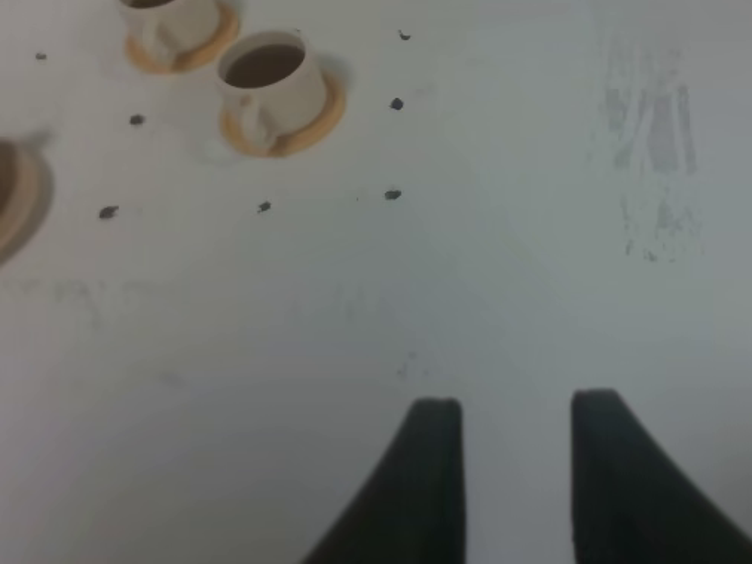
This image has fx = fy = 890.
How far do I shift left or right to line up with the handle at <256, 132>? Close to 12.3 centimeters to the left.
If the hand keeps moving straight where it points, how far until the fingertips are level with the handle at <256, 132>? The handle at <256, 132> is 37.9 centimeters ahead.
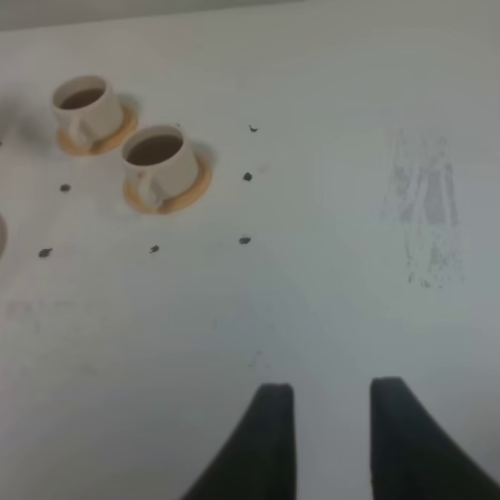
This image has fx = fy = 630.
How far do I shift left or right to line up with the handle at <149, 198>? Close to 12.4 centimeters to the left.
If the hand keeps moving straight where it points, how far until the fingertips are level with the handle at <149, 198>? The handle at <149, 198> is 38.0 centimeters ahead.
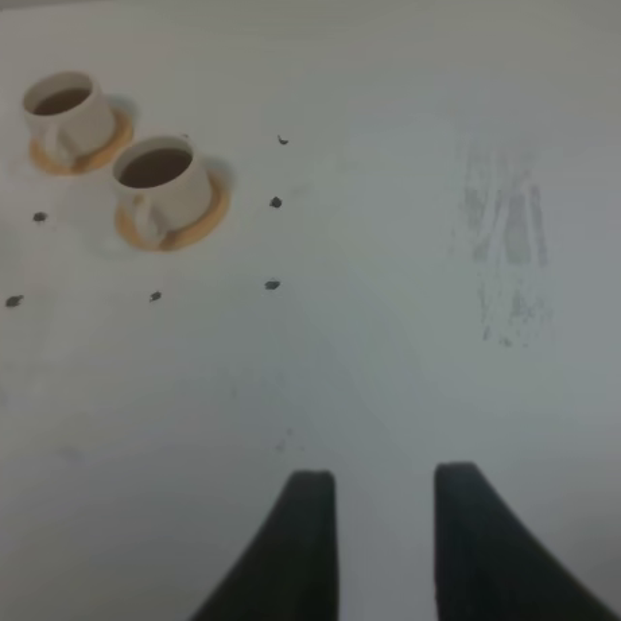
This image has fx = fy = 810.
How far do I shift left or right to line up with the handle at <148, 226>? Close to 12.3 centimeters to the left.
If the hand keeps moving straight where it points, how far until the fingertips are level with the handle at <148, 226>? The handle at <148, 226> is 37.9 centimeters ahead.
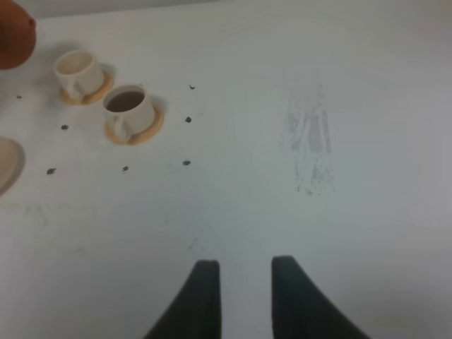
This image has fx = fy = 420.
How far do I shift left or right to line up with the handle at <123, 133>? Close to 12.2 centimeters to the left.
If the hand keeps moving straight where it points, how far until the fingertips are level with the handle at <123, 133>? The handle at <123, 133> is 38.0 centimeters ahead.
